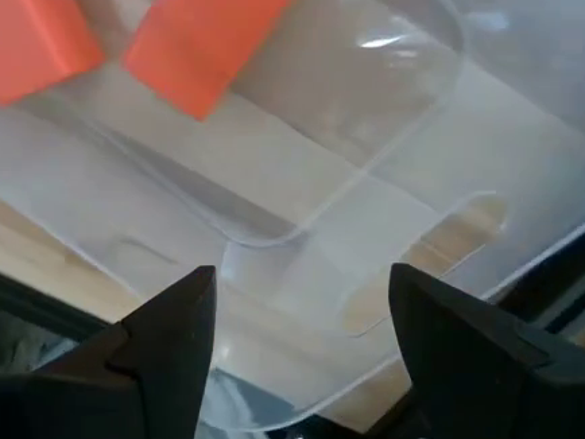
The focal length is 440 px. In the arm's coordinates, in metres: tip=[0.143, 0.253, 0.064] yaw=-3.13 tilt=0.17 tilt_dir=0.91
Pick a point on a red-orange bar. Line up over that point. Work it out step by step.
Red-orange bar: pixel (3, 4)
Spot straight below the gripper: (314, 166)
Offset right in the picture ≈ -0.088 m
Offset up in the picture ≈ 0.060 m
Picture right, in the arm's axes = (cos(yaw), sin(yaw)) = (cos(-3.13), sin(-3.13)) = (-1.000, -0.012)
Picture up, in the arm's axes = (-sin(yaw), cos(yaw)) = (0.012, -1.000)
Move = offset right × picture right + offset up × picture up = -0.088 × (-1.000, -0.012) + 0.060 × (0.012, -1.000) = (0.089, -0.059) m
New position = tip + move = (0.143, 0.253) + (0.089, -0.059) = (0.232, 0.194) m
Length of the move = √(0.089² + (-0.059)²) = 0.107 m
Lined up before the move (within 0.02 m)? 0.107 ≥ 0.02, so no
